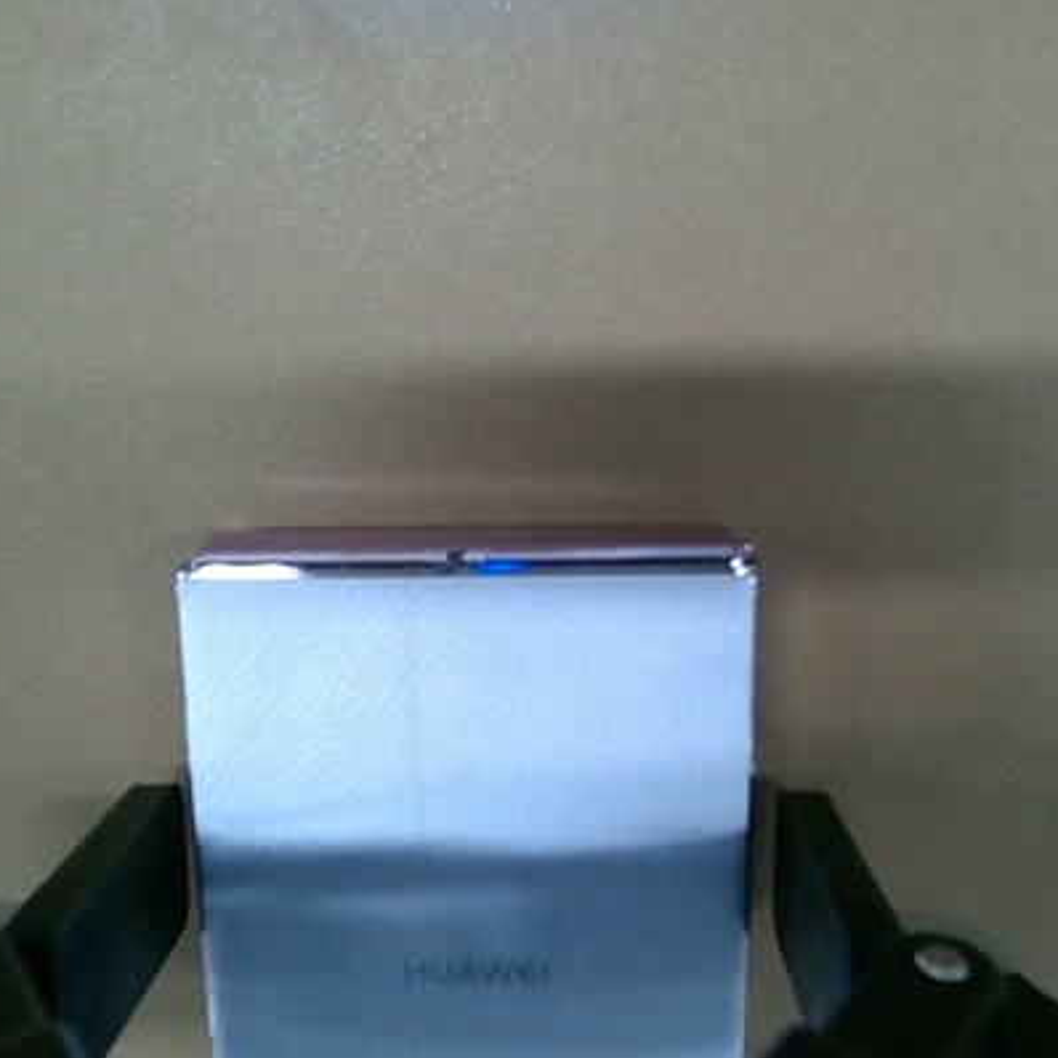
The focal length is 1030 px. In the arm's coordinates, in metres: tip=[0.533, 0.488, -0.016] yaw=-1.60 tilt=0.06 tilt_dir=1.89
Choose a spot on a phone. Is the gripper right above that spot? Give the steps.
Phone: pixel (469, 814)
Going straight down, the gripper lands at: (491, 819)
Gap right in the image ≈ 0.001 m
Gap up in the image ≈ 0.017 m
Image right, in the arm's axes = (cos(yaw), sin(yaw)) = (cos(-1.60), sin(-1.60)) = (-0.029, -1.000)
Image up, in the arm's axes = (-sin(yaw), cos(yaw)) = (1.000, -0.029)
Move = gap right × image right + gap up × image up = 0.001 × (-0.029, -1.000) + 0.017 × (1.000, -0.029) = (0.017, -0.001) m
Target = tip + move = (0.533, 0.488) + (0.017, -0.001) = (0.550, 0.487) m
Length of the move = √(0.017² + (-0.001)²) = 0.017 m
Lined up (within 0.02 m)? 0.017 < 0.02, so yes
